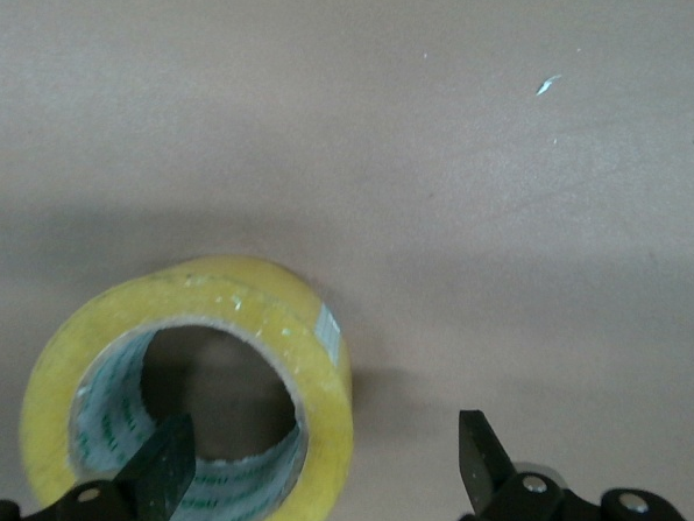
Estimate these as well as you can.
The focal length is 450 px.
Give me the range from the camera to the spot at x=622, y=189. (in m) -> 0.181 m
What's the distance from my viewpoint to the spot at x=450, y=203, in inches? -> 7.2 in
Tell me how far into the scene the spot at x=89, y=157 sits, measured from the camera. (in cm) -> 18.3 cm
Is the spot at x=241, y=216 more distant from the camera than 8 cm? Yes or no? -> Yes
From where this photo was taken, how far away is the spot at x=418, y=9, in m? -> 0.174 m
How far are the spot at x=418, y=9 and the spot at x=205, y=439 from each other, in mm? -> 197 mm
